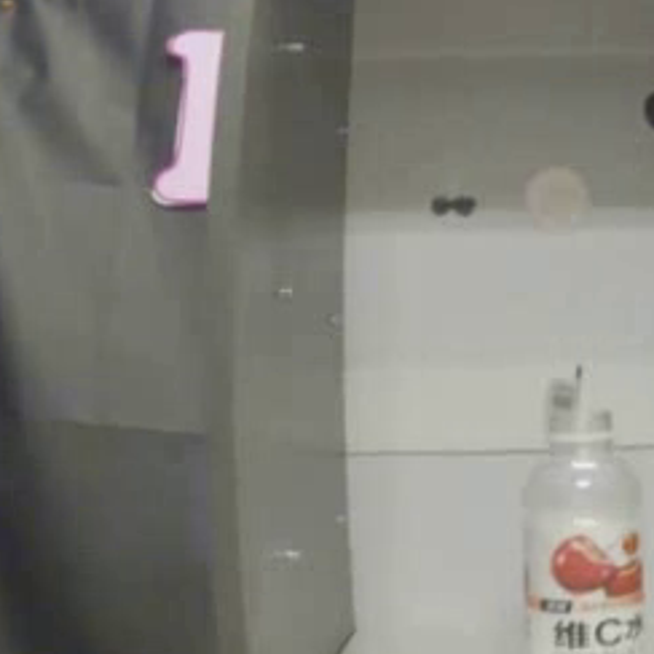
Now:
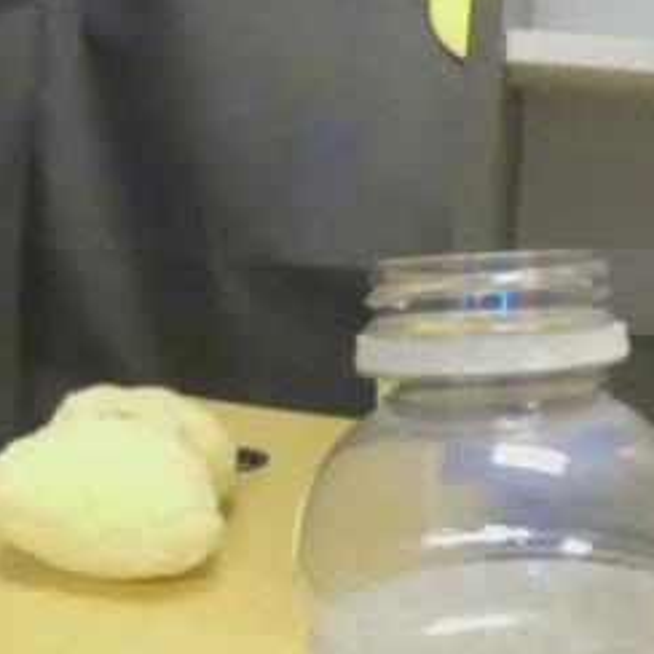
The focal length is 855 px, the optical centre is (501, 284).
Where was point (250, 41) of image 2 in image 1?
[114, 482]
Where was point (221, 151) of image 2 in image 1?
[103, 591]
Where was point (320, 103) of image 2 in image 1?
[188, 545]
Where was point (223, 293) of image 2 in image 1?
out of view
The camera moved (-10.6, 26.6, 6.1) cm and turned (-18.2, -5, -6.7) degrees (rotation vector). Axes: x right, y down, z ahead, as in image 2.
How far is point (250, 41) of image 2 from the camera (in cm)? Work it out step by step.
In image 1: (114, 482)
Lens distortion: too large to triangulate
Estimated depth: about 106.2 cm
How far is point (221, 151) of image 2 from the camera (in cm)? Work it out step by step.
In image 1: (103, 591)
Lens distortion: too large to triangulate
Estimated depth: about 106.4 cm
